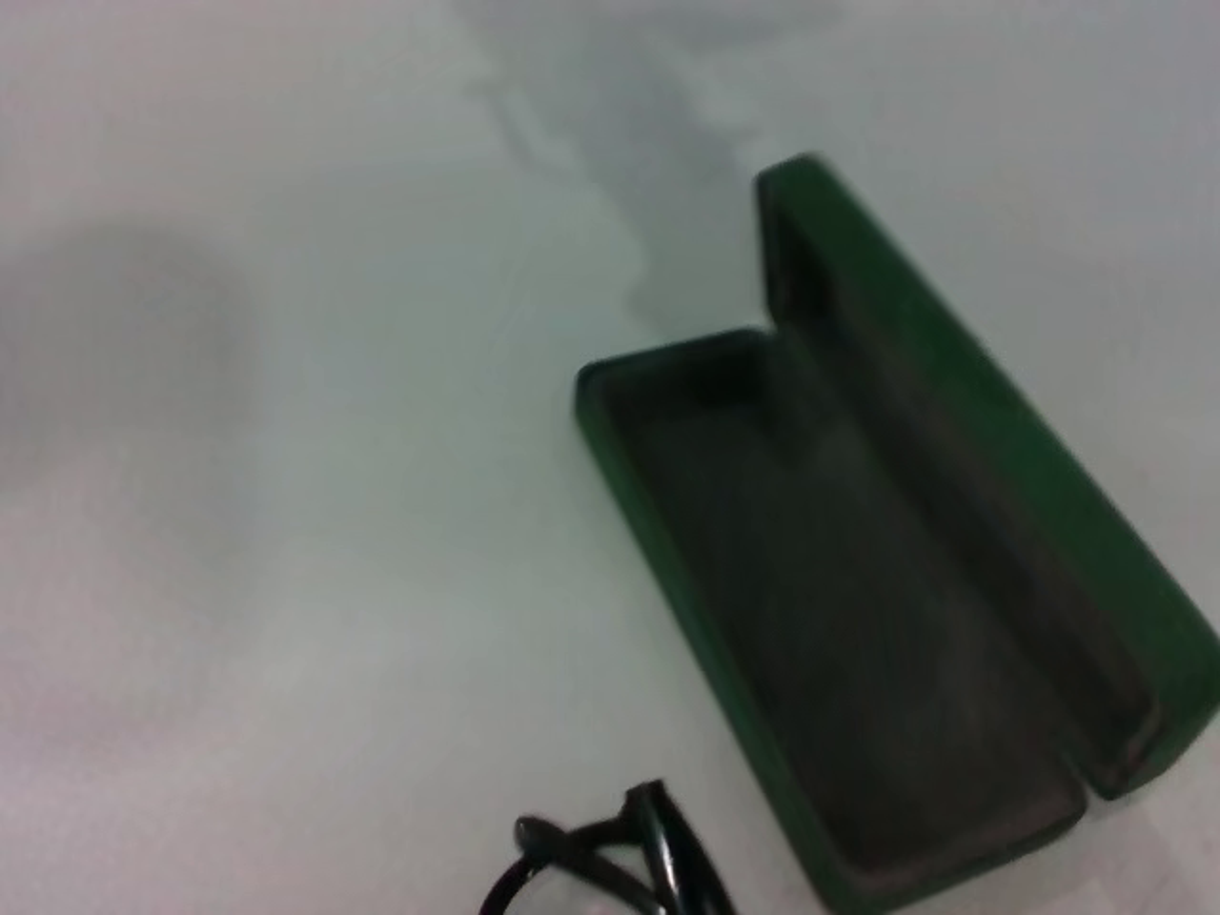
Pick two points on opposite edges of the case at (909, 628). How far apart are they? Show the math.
Physical size ~ 16.0 cm
Opposite edges: (683, 342), (1068, 829)
Size in pixels = sqrt((1068 - 683)**2 + (829 - 342)**2) = 621 px
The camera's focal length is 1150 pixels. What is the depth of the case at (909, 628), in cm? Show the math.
Distance from the camera = focal length * physical size / size in pixels = 1150 * 16.0 / 621 = 29.6 cm
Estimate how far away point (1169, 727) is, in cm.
22.3
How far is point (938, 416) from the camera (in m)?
0.260
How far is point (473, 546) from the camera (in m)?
0.304
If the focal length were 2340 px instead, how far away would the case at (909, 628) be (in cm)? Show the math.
Distance from the camera = focal length * physical size / size in pixels = 2340 * 16.0 / 621 = 60.3 cm
